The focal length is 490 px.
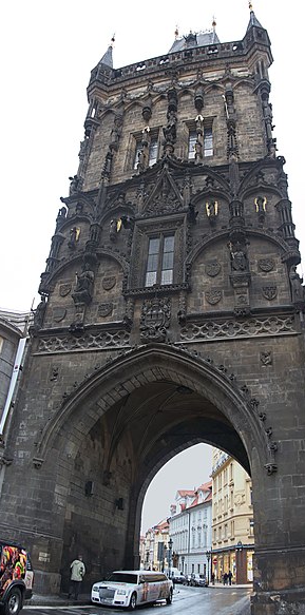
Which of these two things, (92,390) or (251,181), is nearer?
(92,390)

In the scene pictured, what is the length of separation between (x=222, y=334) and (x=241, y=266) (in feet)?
7.69

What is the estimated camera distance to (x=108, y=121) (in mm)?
24146

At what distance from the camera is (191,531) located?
59897 millimetres

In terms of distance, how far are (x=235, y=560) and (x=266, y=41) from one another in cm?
3424

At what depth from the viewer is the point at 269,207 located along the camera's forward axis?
55.2 feet

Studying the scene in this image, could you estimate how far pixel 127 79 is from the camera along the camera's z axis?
25.3 metres

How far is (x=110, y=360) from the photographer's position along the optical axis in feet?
48.6

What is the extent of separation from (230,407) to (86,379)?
4.40 m

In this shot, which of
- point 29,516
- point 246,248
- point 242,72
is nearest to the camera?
point 29,516

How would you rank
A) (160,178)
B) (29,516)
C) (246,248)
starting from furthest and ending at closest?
(160,178) > (246,248) > (29,516)

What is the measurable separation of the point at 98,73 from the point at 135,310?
1619cm

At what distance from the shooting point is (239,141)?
19.9 metres

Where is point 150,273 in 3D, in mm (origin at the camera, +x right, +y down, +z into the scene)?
(-72, -1147, 16738)

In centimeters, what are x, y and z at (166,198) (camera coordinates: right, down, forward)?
(51, -406, 1839)

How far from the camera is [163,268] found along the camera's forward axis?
55.0 ft

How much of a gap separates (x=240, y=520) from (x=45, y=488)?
28707 millimetres

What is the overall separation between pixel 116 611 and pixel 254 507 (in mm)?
4258

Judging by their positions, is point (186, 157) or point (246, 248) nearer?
point (246, 248)

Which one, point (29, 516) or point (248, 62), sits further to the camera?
point (248, 62)

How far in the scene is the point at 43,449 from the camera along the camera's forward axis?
13927 millimetres

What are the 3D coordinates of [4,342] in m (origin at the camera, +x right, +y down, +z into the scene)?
(-4.83, 1.14, 16.11)

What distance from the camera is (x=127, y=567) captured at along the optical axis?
59.0ft
